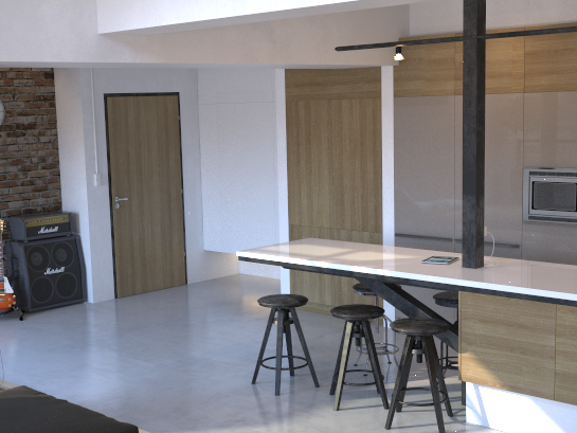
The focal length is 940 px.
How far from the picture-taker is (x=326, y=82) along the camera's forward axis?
8.44m

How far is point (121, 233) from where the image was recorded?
975 centimetres

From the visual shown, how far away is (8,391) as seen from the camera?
15.3 ft

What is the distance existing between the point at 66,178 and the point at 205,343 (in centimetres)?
284

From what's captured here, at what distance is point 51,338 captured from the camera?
8.11 metres

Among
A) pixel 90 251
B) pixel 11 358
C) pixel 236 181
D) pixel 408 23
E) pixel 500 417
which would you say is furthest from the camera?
pixel 236 181

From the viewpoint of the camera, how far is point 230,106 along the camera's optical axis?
10100 mm

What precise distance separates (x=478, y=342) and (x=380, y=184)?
2789 millimetres

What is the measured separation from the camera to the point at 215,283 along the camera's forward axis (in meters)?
10.5

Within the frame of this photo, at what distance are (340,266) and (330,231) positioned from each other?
7.81 feet

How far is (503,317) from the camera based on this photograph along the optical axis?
5.43m

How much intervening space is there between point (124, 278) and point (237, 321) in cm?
177

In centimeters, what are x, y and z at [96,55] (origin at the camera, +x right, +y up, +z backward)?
(-116, 97, -568)

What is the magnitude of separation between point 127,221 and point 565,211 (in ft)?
15.3

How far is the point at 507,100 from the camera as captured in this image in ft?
23.8

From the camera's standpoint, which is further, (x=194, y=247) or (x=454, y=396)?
(x=194, y=247)

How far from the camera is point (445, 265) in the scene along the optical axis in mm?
6097

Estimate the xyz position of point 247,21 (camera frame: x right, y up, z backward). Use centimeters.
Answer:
(-23, 107, -522)

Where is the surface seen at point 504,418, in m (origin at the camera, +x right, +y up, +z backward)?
(1.28, -1.20, -5.59)

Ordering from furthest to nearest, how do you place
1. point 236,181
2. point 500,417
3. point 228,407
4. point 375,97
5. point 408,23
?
point 236,181, point 375,97, point 408,23, point 228,407, point 500,417

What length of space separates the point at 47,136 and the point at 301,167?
2746 millimetres

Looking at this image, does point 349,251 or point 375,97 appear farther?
point 375,97
